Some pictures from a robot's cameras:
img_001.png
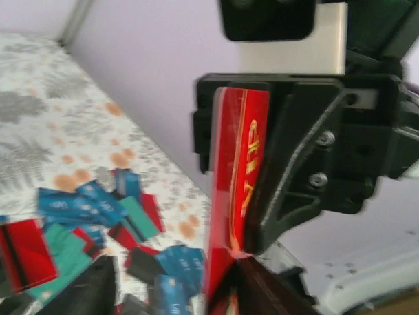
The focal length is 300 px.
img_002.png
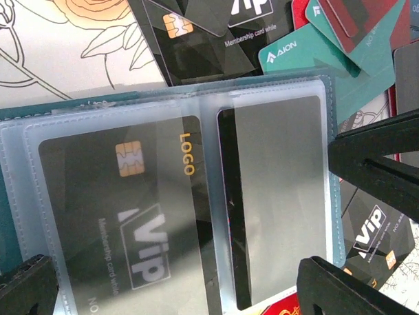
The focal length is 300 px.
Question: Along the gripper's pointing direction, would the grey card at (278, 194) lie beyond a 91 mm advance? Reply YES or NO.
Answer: NO.

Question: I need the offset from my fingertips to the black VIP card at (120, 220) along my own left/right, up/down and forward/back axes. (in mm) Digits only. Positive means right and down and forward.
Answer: [-19, -13, 9]

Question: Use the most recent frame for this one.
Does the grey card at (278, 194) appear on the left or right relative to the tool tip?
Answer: right

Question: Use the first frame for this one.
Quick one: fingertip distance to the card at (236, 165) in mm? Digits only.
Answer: 39

